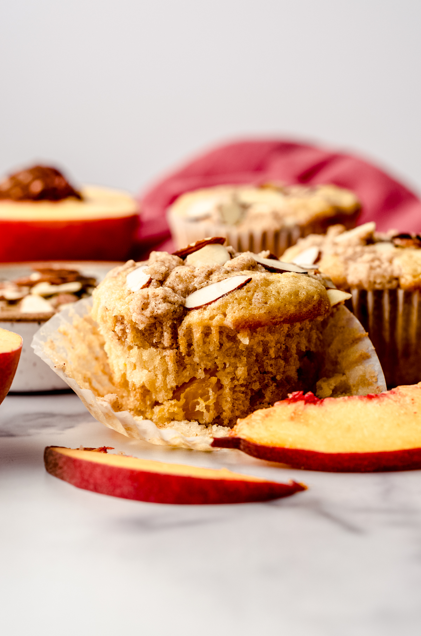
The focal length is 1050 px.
camera to the background muffin at pixel column 261, row 214 distance pls
Report lengths in cm.
44.8
distance camera the sliced almond at pixel column 215, row 292
Report lengths in cm.
28.9
How far from the camera would you say the peach slice at pixel column 158, row 478 is? Report lengths in cm.
25.8
What distance separates the spot at column 212, row 494 from the camera? Report lengths in cm.
25.8
Along the viewing direction, how far away is the spot at column 137, row 503? Report lengths in cm.
26.0
Determine the distance from the spot at column 261, row 433 to the background muffin at pixel column 261, row 214. Report lengths in cm.
19.1
